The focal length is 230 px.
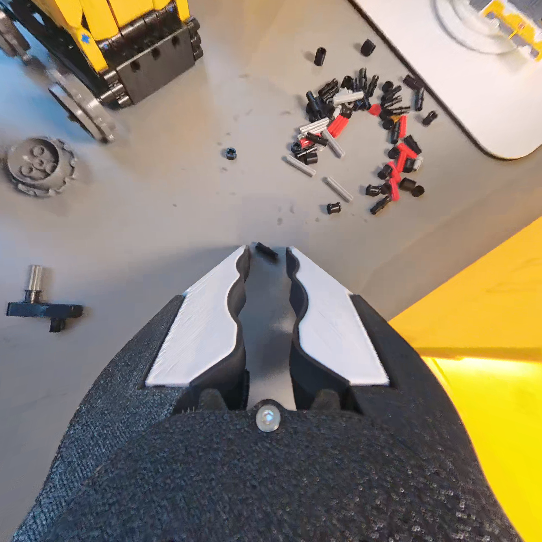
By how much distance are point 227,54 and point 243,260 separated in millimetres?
168

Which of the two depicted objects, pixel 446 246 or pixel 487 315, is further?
pixel 446 246

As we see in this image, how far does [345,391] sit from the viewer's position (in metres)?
0.063

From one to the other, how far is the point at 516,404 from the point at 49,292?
12.38 inches

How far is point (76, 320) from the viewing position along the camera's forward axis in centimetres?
14.5

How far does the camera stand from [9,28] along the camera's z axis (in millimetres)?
137

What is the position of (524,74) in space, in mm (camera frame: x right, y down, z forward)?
(203, -158, 183)

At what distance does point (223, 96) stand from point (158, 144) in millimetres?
60

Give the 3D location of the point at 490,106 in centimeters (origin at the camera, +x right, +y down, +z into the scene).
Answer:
(17.1, -12.8, 17.7)

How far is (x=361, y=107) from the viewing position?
0.564 ft

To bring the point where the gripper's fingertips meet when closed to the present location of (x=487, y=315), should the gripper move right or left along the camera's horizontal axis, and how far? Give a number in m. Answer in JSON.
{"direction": "right", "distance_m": 0.083}

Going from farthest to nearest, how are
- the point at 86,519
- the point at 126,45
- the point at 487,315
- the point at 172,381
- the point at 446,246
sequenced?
the point at 446,246 → the point at 126,45 → the point at 487,315 → the point at 172,381 → the point at 86,519

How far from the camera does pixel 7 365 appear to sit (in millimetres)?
139

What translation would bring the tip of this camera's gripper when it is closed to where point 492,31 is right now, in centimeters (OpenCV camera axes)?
(17.2, -17.2, 2.4)

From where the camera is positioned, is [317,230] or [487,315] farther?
[317,230]

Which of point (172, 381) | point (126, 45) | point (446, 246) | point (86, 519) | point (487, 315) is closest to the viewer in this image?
point (86, 519)

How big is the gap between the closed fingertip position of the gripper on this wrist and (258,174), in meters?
0.057

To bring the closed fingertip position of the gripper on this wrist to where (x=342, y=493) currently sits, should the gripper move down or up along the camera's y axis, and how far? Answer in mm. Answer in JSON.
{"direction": "down", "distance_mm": 55}

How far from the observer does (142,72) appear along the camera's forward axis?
146 millimetres

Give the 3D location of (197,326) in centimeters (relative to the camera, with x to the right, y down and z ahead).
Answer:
(-2.6, 1.9, 7.9)

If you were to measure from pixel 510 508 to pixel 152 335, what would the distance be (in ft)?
0.787

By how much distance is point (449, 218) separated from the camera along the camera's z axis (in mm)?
168

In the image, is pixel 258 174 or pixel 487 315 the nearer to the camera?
pixel 487 315

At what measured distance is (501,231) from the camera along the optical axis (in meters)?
0.170

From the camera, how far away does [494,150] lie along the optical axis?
0.568 ft

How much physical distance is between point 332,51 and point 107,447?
26.1 centimetres

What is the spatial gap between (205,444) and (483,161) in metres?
0.250
